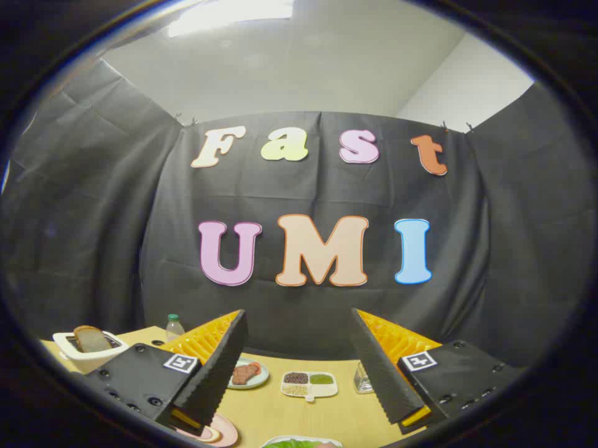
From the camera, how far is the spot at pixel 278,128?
Around 916 millimeters.
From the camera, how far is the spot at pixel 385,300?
Around 668 millimeters.
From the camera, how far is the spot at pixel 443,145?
Around 805 millimeters.
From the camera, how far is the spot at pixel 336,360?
Around 636 millimeters.
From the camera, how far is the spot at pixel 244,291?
Around 745 millimeters.
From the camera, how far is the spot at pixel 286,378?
Around 442 millimeters.
